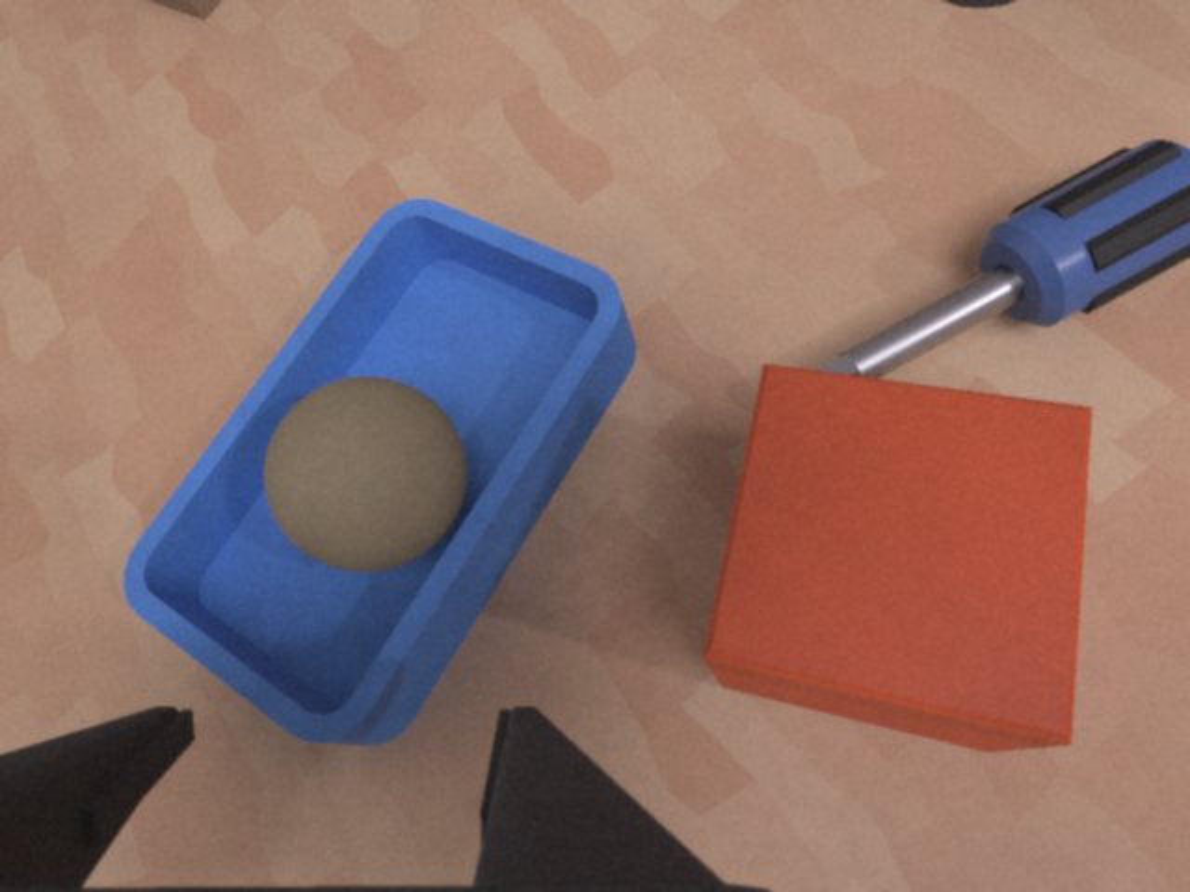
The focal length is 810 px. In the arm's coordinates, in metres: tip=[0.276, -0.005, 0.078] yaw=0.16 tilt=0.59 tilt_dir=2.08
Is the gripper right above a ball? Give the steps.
Ball: pixel (365, 474)
Going straight down, the gripper lands at: (477, 738)
Error right in the picture ≈ -0.011 m
Error up in the picture ≈ 0.047 m
Picture right, in the arm's axes = (cos(yaw), sin(yaw)) = (cos(0.16), sin(0.16)) = (0.987, 0.159)
Picture up, in the arm's axes = (-sin(yaw), cos(yaw)) = (-0.159, 0.987)
Move = error right × picture right + error up × picture up = -0.011 × (0.987, 0.159) + 0.047 × (-0.159, 0.987) = (-0.018, 0.045) m
New position = tip + move = (0.276, -0.005) + (-0.018, 0.045) = (0.258, 0.040) m
Distance to move = √((-0.018)² + 0.045²) = 0.048 m
Lined up (within 0.02 m)? 0.048 ≥ 0.02, so no
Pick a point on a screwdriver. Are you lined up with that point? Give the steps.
Screwdriver: pixel (1055, 255)
Going straight down, the gripper lands at: (477, 738)
Error right in the picture ≈ 0.127 m
Error up in the picture ≈ 0.090 m
Picture right, in the arm's axes = (cos(yaw), sin(yaw)) = (cos(0.16), sin(0.16)) = (0.987, 0.159)
Picture up, in the arm's axes = (-sin(yaw), cos(yaw)) = (-0.159, 0.987)
Move = error right × picture right + error up × picture up = 0.127 × (0.987, 0.159) + 0.090 × (-0.159, 0.987) = (0.111, 0.109) m
New position = tip + move = (0.276, -0.005) + (0.111, 0.109) = (0.387, 0.104) m
Distance to move = √(0.111² + 0.109²) = 0.156 m
Lined up (within 0.02 m)? 0.156 ≥ 0.02, so no
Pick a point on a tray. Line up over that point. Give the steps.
Tray: pixel (488, 372)
Going straight down, the gripper lands at: (477, 738)
Error right in the picture ≈ -0.001 m
Error up in the picture ≈ 0.088 m
Picture right, in the arm's axes = (cos(yaw), sin(yaw)) = (cos(0.16), sin(0.16)) = (0.987, 0.159)
Picture up, in the arm's axes = (-sin(yaw), cos(yaw)) = (-0.159, 0.987)
Move = error right × picture right + error up × picture up = -0.001 × (0.987, 0.159) + 0.088 × (-0.159, 0.987) = (-0.015, 0.087) m
New position = tip + move = (0.276, -0.005) + (-0.015, 0.087) = (0.261, 0.082) m
Distance to move = √((-0.015)² + 0.087²) = 0.088 m
Lined up to begin with (within 0.02 m)? 0.088 ≥ 0.02, so no
